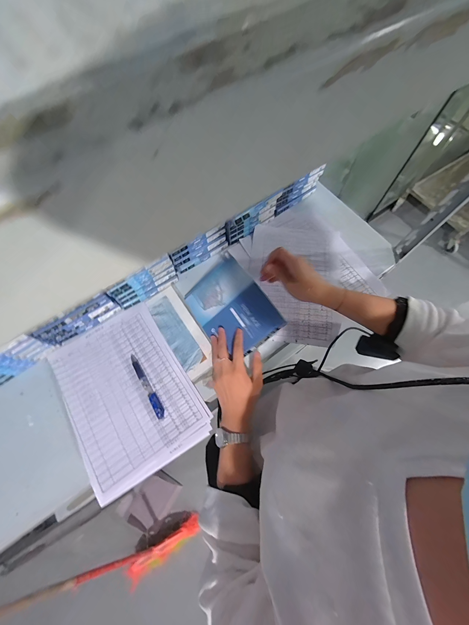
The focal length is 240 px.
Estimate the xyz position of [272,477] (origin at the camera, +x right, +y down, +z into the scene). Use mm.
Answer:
(42, 183, 269)

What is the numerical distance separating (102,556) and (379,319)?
5.126ft

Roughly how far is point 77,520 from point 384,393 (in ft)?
3.339

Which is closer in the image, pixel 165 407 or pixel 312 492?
pixel 312 492

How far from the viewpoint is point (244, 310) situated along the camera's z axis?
0.473 m

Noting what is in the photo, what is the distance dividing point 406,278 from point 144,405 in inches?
86.68

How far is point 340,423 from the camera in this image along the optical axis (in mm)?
266

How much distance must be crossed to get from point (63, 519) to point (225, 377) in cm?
79.5

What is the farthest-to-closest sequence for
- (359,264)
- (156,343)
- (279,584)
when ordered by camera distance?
(359,264)
(156,343)
(279,584)

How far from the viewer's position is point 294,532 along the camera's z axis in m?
0.212

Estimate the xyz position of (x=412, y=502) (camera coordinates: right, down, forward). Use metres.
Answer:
(0.131, 0.139, 0.177)

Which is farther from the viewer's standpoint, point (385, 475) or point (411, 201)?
point (411, 201)

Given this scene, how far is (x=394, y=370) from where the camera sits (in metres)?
0.303

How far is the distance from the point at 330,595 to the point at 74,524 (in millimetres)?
956

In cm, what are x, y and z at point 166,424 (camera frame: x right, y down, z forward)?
(-12.5, 20.6, 44.4)

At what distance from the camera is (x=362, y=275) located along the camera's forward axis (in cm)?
55.2

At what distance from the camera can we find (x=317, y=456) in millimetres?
247

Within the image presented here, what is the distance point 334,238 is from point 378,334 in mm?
269

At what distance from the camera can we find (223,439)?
1.323 ft

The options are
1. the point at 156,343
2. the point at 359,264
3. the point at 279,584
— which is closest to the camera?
the point at 279,584

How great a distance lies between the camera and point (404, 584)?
0.151 metres

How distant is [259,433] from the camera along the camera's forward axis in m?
0.431

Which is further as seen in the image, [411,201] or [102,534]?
[411,201]
